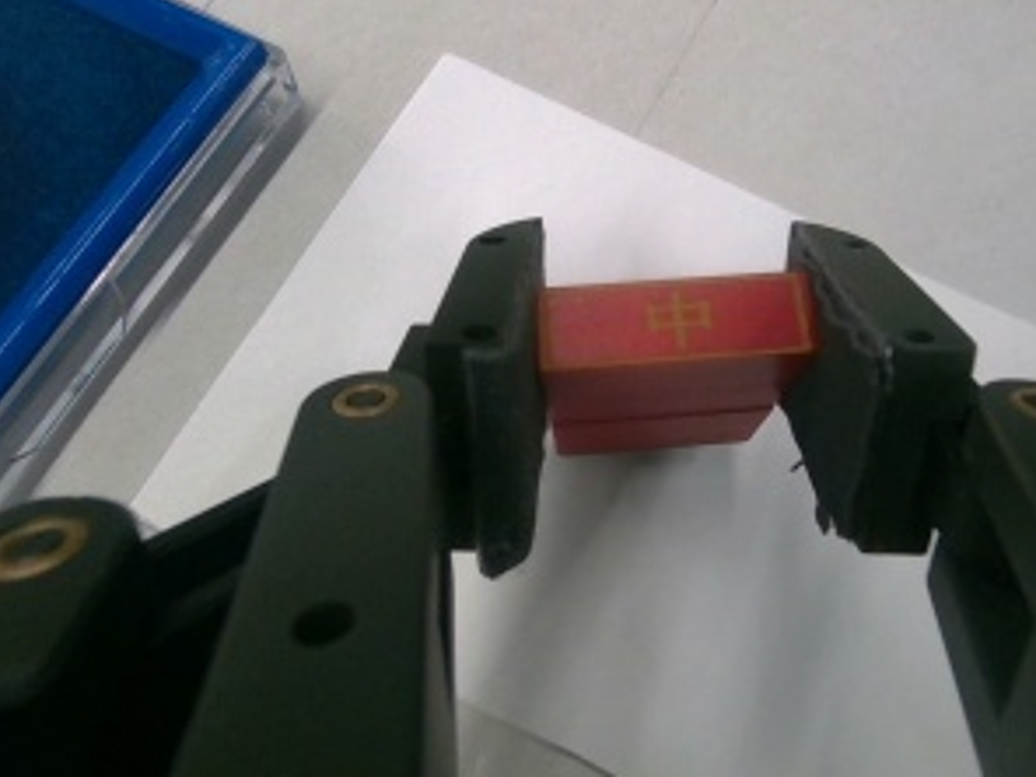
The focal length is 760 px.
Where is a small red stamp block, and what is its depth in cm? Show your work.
Pixel: (670, 355)
Edges: (544, 372), (809, 355)
Apparent size = sqrt((809 - 544)^2 + (372 - 355)^2) = 266 px
Physical size: about 3.4 cm
Depth = focal length * physical size / apparent size = 760 * 3.4 / 266 = 9.7 cm
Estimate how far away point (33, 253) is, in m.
0.122
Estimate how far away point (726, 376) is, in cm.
10.1
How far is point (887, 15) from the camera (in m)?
0.171
